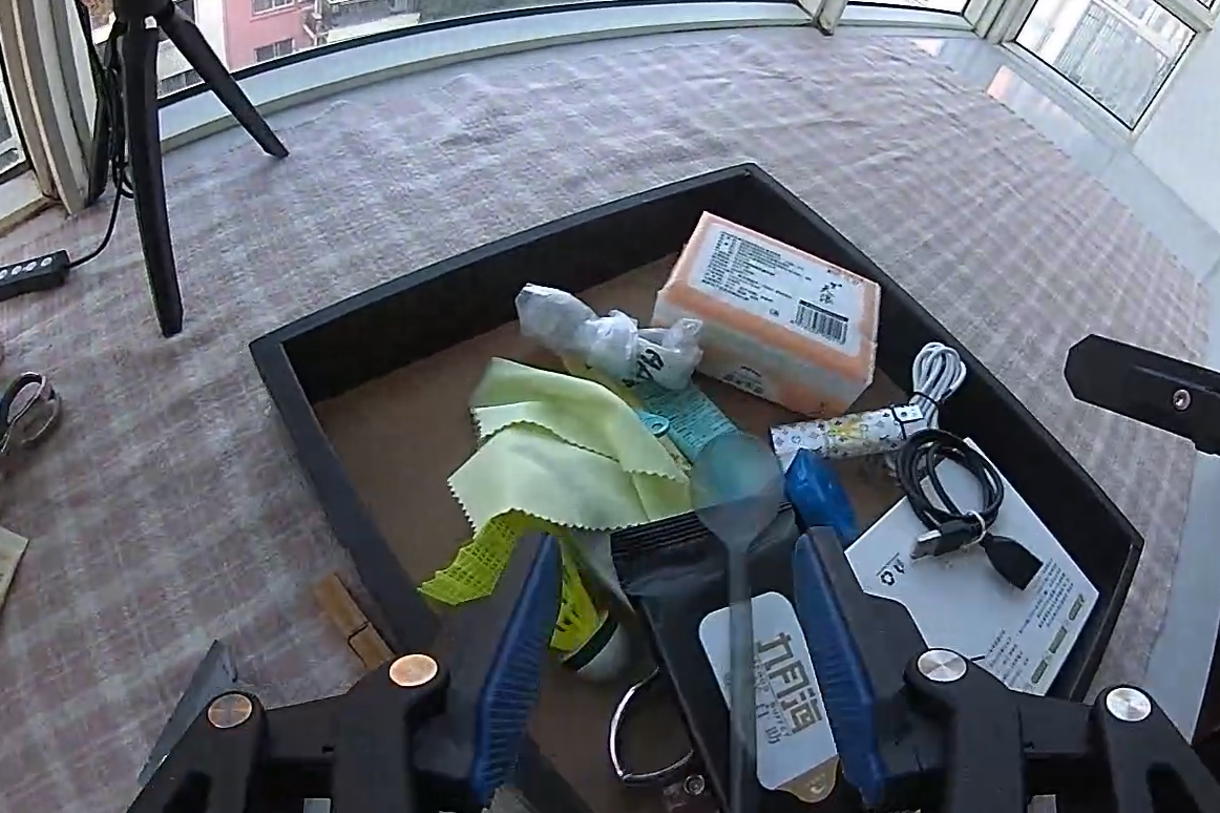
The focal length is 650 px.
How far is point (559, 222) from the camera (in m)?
0.323
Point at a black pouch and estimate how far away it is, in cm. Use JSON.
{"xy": [681, 587], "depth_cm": 22.1}
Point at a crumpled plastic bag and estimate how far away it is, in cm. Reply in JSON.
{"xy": [608, 330], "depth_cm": 29.4}
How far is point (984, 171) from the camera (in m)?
0.665
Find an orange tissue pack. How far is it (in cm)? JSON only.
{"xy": [771, 304], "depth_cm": 32.0}
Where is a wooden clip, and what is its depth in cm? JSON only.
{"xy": [356, 613], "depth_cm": 21.0}
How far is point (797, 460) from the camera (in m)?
0.288
